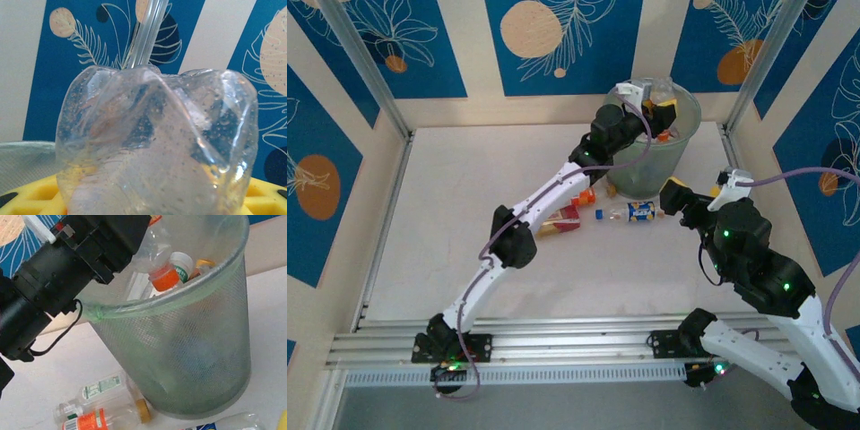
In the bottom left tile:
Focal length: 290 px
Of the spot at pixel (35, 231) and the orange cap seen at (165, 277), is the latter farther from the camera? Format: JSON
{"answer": true}
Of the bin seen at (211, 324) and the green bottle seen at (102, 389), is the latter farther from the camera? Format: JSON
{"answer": true}
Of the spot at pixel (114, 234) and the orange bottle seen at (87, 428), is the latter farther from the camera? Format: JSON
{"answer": true}
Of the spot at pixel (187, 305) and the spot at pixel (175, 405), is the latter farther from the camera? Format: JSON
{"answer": true}
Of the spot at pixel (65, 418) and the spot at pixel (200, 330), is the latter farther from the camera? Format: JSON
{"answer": false}
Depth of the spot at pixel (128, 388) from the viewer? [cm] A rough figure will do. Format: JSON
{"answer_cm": 53}
